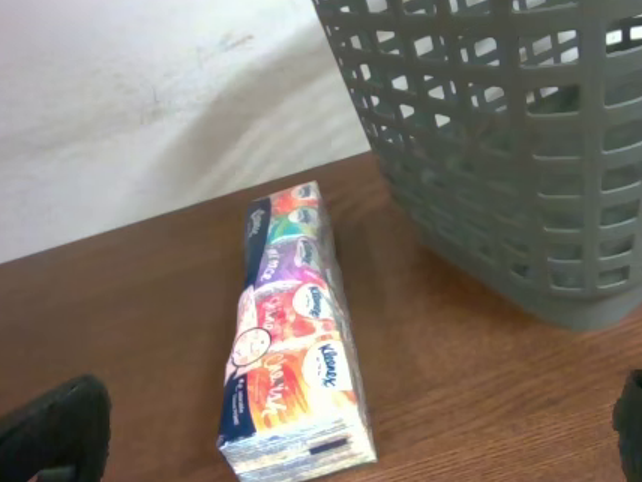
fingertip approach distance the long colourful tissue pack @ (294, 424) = 11 cm
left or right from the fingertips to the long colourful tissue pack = left
